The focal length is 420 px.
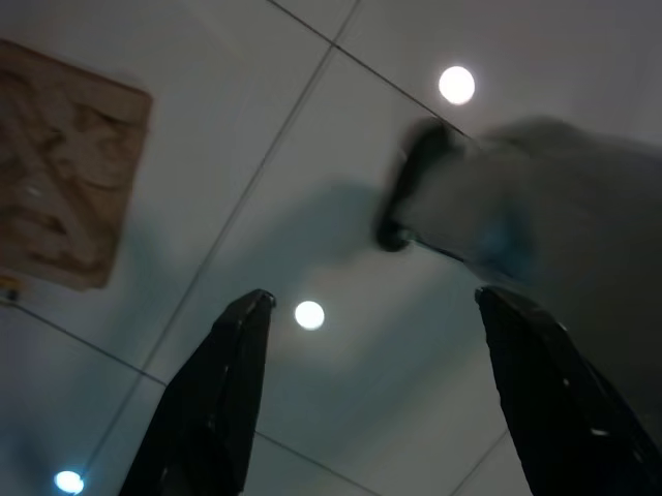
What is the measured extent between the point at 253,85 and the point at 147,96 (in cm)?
15.5

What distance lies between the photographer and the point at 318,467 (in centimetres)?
78.2

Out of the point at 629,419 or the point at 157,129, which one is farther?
the point at 157,129

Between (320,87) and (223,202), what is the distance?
227 mm

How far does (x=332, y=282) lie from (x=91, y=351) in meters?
0.417

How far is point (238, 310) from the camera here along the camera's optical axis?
9.4 centimetres

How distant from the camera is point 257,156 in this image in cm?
64.1

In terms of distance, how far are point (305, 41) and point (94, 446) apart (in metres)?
0.768

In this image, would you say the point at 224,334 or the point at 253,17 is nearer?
the point at 224,334

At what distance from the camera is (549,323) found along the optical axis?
86mm

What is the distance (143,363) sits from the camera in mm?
703

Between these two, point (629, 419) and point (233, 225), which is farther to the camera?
point (233, 225)

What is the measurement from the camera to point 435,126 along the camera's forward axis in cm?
63.6

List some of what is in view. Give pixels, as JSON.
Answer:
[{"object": "tan mat", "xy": [62, 176]}]

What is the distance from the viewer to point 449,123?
626 millimetres

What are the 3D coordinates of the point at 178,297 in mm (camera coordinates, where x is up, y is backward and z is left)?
(-81, -683, 253)

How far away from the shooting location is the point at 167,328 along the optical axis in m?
0.698

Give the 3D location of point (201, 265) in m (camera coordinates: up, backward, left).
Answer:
(-0.029, -0.675, 0.213)
